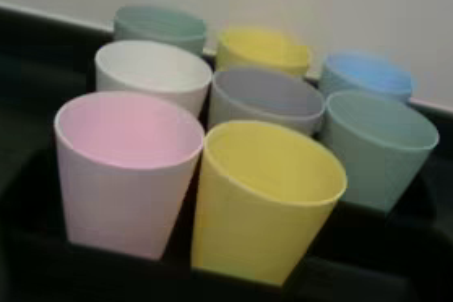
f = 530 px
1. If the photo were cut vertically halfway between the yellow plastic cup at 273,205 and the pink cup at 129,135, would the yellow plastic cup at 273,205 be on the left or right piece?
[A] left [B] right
B
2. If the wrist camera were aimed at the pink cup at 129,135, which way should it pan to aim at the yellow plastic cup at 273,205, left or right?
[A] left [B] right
B
